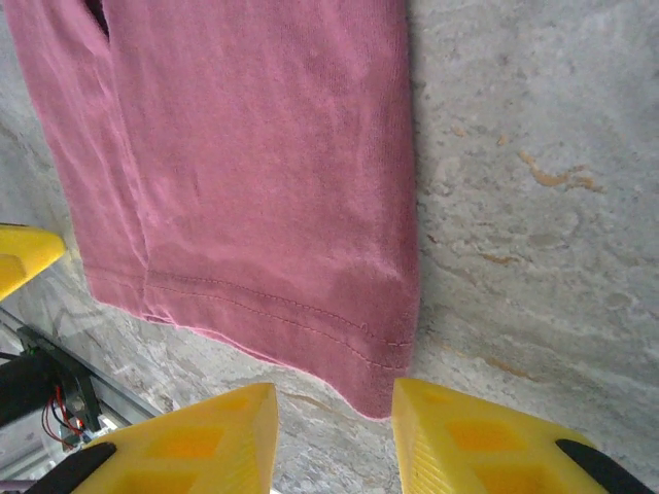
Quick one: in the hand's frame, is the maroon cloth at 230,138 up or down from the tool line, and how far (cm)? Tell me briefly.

It's 4.8 cm up in the gripper's frame.

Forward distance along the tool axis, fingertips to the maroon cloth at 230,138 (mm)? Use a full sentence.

In the pointing direction, the distance still to close between the jaws and the maroon cloth at 230,138 is 66 mm.

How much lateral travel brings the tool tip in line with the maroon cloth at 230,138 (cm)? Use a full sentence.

I need to move sideways to line up with the maroon cloth at 230,138, and the move is 3.4 cm to the left.

